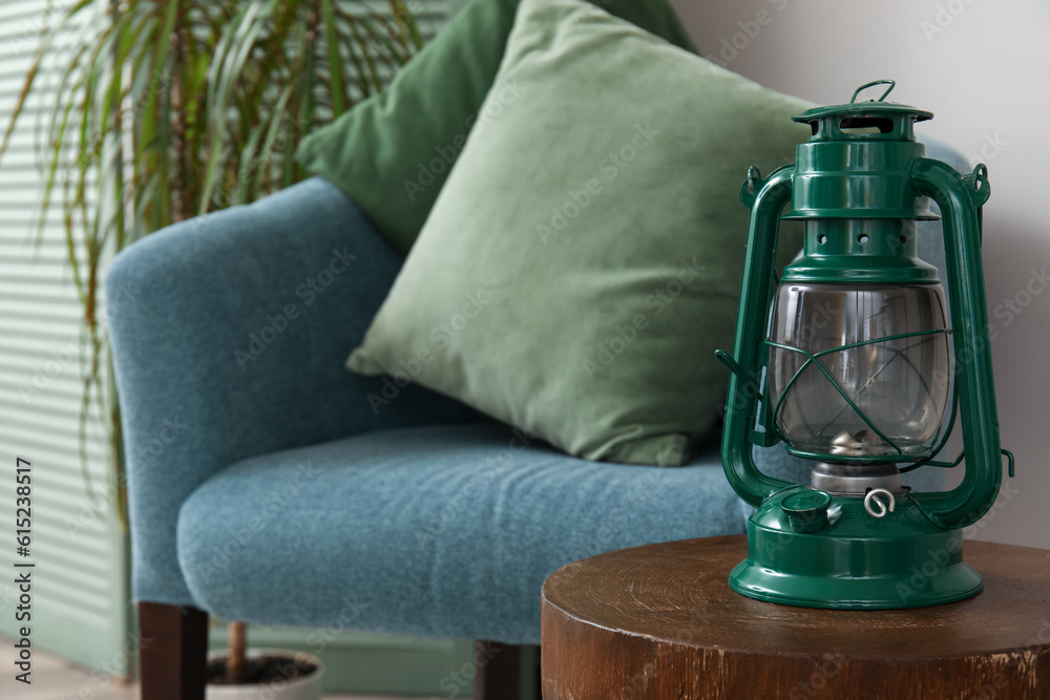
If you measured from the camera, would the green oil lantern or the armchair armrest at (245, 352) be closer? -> green oil lantern
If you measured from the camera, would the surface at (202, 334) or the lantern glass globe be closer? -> lantern glass globe
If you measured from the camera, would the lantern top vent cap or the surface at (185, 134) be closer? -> lantern top vent cap
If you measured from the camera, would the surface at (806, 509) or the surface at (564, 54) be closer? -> surface at (806, 509)
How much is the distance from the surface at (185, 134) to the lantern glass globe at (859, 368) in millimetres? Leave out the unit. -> 994
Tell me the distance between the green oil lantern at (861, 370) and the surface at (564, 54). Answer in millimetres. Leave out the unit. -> 589
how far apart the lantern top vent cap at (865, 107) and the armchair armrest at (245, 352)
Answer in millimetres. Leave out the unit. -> 622
